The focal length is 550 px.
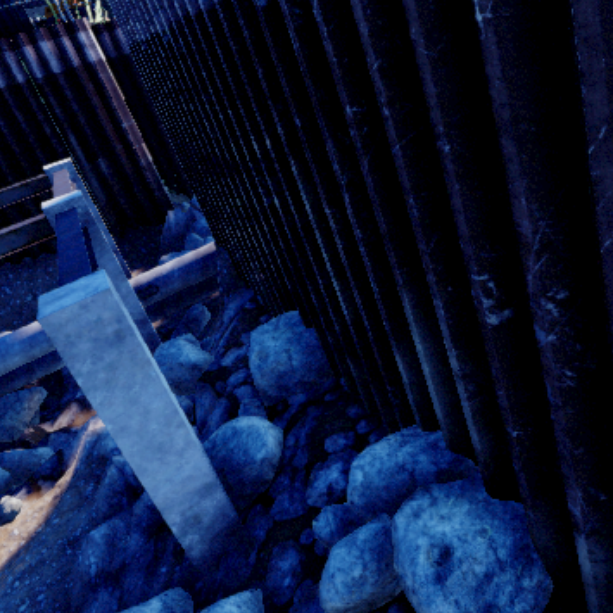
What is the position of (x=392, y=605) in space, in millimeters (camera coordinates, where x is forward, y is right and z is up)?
(4912, 770, -2472)

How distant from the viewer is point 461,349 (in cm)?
376

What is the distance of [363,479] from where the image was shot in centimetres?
523

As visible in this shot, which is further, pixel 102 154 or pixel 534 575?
pixel 102 154

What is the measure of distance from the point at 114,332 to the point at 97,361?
0.99 ft

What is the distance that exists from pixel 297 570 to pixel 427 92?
4.97 m

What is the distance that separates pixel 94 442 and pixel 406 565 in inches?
308

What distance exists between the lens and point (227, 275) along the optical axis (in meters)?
11.7

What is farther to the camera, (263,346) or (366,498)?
(263,346)

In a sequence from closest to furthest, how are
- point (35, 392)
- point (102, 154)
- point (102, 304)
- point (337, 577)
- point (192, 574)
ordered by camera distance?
point (337, 577)
point (102, 304)
point (192, 574)
point (35, 392)
point (102, 154)

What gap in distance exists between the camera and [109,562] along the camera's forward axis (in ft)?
26.8

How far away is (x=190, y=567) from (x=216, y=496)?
121 cm

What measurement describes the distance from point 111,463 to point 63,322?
4478mm

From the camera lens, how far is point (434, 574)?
4.21 m

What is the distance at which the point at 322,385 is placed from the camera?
781cm

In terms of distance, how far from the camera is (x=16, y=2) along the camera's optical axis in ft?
54.2

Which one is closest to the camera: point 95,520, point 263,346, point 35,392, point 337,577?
point 337,577

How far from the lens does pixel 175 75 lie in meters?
8.02

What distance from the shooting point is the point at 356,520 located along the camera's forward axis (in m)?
5.68

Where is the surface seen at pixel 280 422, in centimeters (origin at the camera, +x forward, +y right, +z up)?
(765, -27, -147)

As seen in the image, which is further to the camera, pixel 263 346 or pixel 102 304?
pixel 263 346

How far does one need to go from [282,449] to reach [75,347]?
2911 millimetres

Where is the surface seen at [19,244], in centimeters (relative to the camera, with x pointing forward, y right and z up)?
(981, -455, 109)
